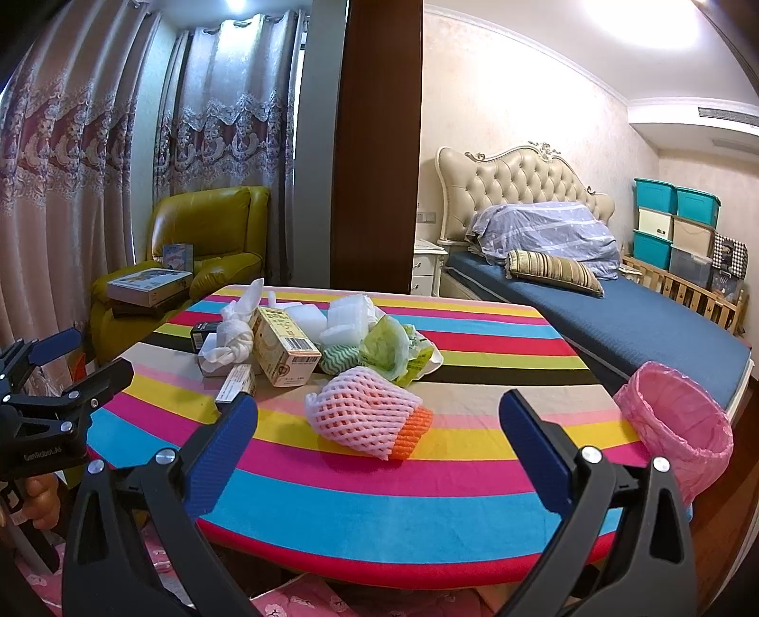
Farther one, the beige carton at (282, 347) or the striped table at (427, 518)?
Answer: the beige carton
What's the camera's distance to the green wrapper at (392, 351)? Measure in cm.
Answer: 34.5 cm
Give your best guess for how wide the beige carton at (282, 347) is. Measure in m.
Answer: 0.069 m
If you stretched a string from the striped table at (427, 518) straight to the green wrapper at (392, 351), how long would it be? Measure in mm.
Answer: 195 mm
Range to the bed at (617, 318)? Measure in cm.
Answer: 95.7 cm
